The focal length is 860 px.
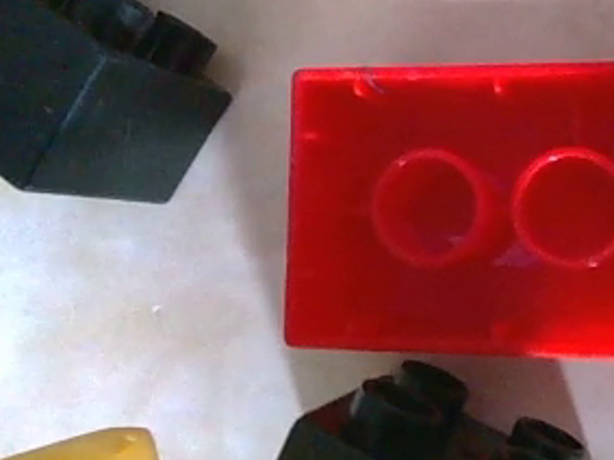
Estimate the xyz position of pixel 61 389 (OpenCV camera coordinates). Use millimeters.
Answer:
(-35, 23, 137)

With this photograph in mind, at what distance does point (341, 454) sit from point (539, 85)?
0.141 ft

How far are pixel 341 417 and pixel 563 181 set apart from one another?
3.5 centimetres

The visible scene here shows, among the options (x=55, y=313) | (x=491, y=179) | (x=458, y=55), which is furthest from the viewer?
(x=55, y=313)

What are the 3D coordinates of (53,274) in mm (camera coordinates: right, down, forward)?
(-37, 6, 138)

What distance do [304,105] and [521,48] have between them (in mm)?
34

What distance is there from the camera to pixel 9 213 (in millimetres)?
141

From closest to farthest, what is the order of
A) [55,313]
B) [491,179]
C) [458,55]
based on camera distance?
[491,179] → [458,55] → [55,313]

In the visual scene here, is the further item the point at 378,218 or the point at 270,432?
the point at 270,432

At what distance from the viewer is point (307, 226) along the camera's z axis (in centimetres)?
9.8

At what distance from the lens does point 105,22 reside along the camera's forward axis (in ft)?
0.35

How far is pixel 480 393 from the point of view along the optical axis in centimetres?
11.3

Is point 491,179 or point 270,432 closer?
point 491,179

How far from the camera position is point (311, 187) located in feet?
0.32

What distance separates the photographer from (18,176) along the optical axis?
10.3cm

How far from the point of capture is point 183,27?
115 millimetres

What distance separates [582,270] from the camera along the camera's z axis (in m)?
0.09

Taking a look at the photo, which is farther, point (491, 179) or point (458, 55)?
point (458, 55)

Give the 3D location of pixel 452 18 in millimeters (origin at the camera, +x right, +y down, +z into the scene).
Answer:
(20, -29, 116)

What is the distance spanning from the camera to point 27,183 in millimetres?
103

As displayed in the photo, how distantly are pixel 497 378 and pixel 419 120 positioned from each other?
0.04m

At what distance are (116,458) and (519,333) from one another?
0.04m
